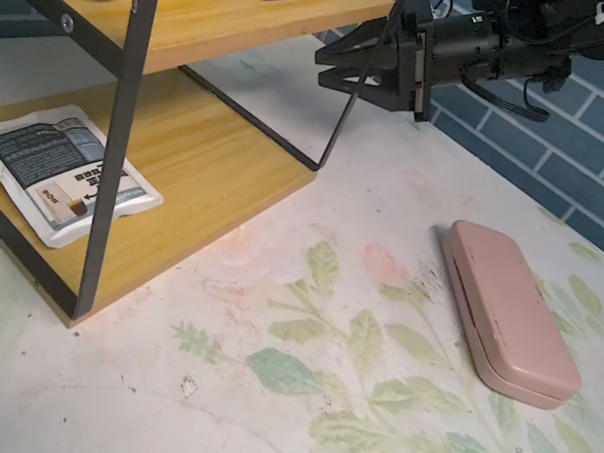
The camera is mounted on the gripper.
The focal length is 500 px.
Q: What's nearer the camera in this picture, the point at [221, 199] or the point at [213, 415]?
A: The point at [213, 415] is closer to the camera.
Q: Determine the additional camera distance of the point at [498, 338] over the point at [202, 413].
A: About 108 mm further away.
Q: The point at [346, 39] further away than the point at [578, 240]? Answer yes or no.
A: No.
